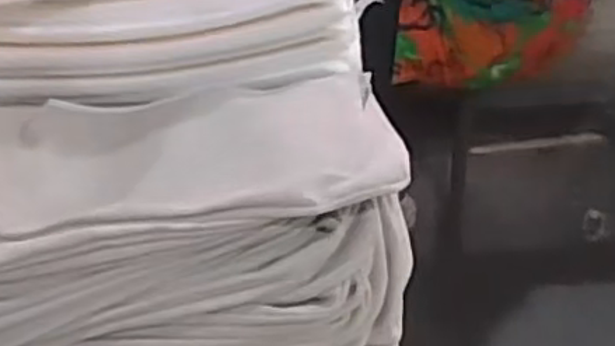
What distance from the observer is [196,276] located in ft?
2.550

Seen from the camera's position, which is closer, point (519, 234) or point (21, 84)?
point (21, 84)

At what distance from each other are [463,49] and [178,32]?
67.1cm

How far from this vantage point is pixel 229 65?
1047 millimetres

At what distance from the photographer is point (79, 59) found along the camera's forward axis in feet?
3.407

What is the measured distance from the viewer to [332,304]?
2.546ft

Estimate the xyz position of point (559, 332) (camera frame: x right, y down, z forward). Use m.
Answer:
(0.484, 0.306, 1.661)

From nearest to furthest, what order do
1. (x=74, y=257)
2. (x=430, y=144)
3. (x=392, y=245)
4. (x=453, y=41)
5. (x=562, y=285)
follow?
(x=74, y=257) → (x=392, y=245) → (x=453, y=41) → (x=562, y=285) → (x=430, y=144)

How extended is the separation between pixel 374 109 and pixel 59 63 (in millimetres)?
385

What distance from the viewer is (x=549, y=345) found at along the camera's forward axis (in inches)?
64.77

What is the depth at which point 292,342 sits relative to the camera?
0.783m

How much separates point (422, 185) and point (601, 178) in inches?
14.99

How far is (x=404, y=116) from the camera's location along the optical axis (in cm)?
190.2

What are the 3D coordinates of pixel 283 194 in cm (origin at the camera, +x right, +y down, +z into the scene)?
(-2.1, 1.9, 77.3)

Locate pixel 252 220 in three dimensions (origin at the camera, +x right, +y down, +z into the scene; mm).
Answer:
(-49, 43, 790)

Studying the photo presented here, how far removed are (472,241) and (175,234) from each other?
1.229 metres

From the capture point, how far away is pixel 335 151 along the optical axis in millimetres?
832

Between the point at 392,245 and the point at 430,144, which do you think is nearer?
the point at 392,245

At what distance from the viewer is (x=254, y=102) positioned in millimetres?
931

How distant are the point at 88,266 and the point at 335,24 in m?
0.404

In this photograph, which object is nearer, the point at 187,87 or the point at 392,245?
the point at 392,245

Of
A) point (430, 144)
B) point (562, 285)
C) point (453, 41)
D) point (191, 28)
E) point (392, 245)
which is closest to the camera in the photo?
point (392, 245)

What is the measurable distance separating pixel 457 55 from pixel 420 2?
0.391 ft
